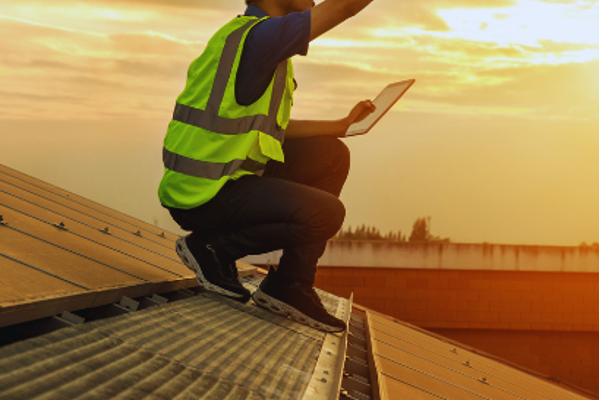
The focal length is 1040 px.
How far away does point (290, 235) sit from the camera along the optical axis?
14.7 ft

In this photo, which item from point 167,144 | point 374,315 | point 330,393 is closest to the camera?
point 330,393

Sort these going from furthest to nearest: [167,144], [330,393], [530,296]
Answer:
1. [530,296]
2. [167,144]
3. [330,393]

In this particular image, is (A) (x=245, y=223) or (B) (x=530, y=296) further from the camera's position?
(B) (x=530, y=296)

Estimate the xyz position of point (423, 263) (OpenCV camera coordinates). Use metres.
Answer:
(1.75, 0.88, 14.46)

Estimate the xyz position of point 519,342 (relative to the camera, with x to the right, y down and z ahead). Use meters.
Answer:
(3.08, 1.99, 14.38)

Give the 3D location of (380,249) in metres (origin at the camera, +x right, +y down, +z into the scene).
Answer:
(1.13, 0.69, 14.45)

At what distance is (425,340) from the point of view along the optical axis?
24.6 ft

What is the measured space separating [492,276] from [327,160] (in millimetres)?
9615

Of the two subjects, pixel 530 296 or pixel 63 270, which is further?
pixel 530 296

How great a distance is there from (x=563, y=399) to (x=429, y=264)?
7.85m

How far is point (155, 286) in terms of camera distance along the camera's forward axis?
451cm

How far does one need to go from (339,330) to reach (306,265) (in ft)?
1.38

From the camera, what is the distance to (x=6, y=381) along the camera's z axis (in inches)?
87.7

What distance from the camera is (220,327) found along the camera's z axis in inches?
157

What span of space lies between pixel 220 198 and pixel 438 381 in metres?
1.28

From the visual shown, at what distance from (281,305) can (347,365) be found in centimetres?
68

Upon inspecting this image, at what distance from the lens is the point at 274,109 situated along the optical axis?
175 inches

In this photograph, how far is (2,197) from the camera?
5.73 metres

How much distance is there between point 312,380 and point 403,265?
11188mm

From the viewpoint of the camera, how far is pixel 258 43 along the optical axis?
408 cm

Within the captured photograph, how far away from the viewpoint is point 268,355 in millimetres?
3638
